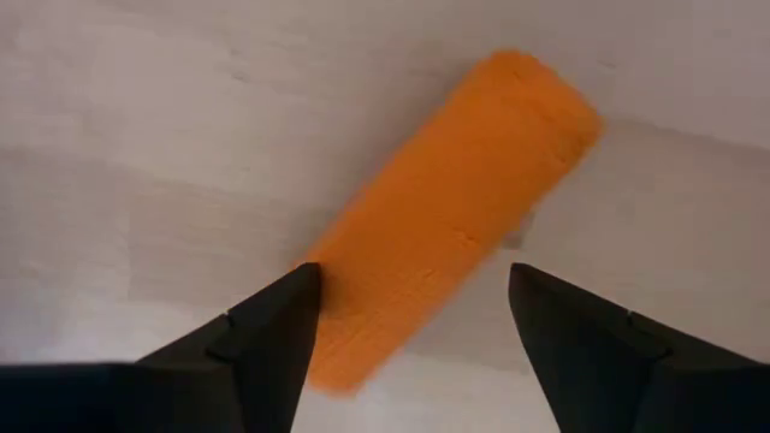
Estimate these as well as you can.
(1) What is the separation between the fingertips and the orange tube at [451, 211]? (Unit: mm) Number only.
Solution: 23
